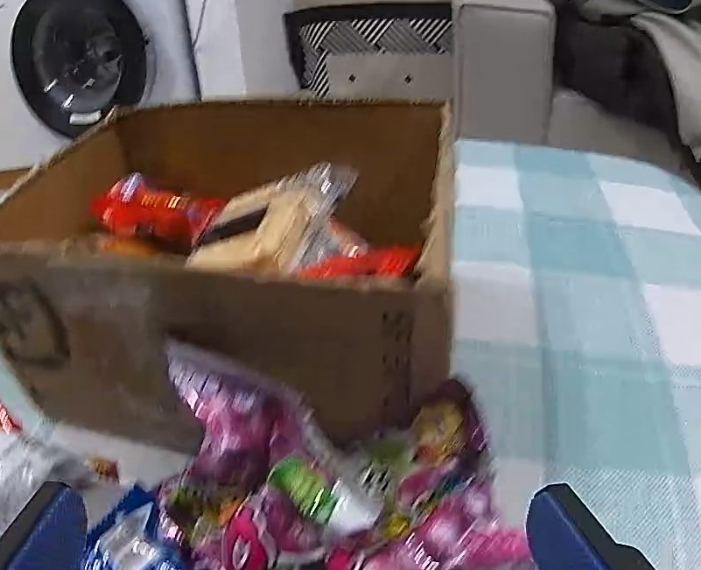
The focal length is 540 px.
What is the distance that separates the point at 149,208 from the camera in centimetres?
26.3

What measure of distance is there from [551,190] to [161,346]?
342 mm

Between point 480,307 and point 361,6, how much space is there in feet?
5.286

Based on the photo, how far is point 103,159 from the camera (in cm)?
28.5

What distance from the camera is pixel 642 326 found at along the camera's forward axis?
27.5 centimetres

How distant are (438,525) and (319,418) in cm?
5.8

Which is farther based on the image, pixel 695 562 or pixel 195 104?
pixel 195 104

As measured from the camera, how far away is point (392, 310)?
0.486 ft

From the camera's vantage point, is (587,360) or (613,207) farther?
(613,207)

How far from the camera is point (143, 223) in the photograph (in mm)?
264

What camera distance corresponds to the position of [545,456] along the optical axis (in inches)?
8.30

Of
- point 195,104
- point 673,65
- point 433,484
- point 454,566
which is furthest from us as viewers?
point 673,65

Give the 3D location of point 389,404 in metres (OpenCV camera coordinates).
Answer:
(0.012, 0.038, 0.167)

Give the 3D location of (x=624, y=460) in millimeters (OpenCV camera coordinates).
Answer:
(122, 73, 206)

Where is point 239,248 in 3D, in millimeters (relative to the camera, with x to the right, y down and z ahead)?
(-47, -16, 226)

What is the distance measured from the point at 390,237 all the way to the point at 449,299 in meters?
0.161

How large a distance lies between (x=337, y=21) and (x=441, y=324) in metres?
1.740

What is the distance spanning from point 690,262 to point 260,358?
31.7cm

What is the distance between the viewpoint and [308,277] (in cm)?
14.8

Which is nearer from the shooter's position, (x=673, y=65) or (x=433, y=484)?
(x=433, y=484)

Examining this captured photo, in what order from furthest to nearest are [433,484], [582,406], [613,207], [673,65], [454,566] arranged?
[673,65] > [613,207] > [582,406] > [433,484] > [454,566]

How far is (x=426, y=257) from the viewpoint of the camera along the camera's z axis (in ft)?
0.487

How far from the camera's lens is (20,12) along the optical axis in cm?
115.4
